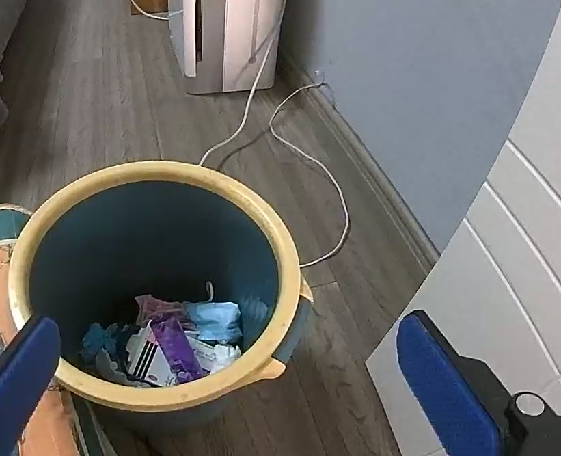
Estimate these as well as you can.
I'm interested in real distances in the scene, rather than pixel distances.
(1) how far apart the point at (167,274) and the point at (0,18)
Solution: around 95.9cm
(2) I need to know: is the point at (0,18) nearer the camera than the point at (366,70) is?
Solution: no
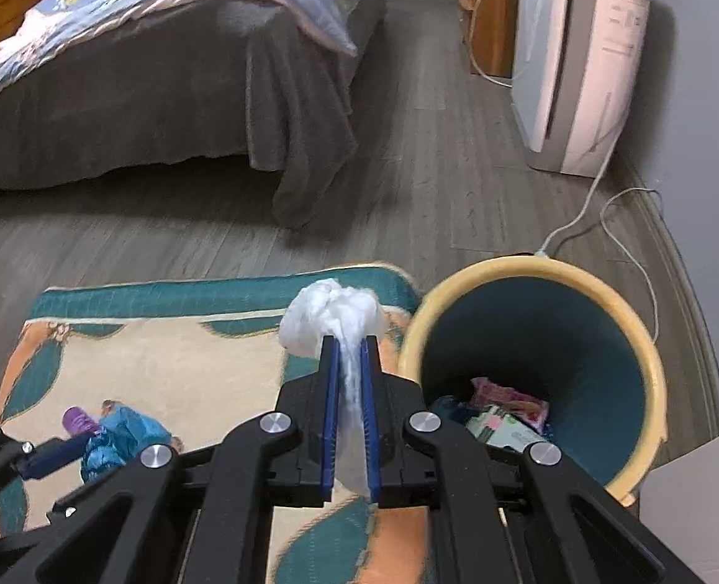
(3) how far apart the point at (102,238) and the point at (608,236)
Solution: around 123.9cm
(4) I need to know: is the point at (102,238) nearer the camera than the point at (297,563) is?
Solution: no
